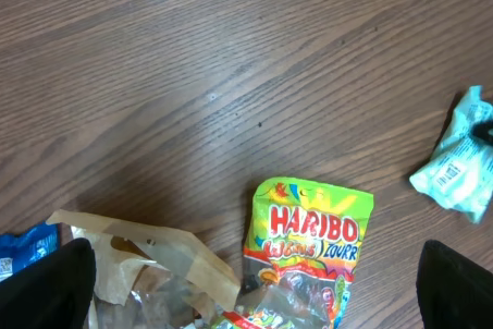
**Question:** Estimate the left/right move needed to align the gripper with the pale teal packet at (460,175).
**Answer:** right 21.0 cm

**Question:** Depth of the pale teal packet at (460,175) from the viewer?
**Answer:** 35.4 cm

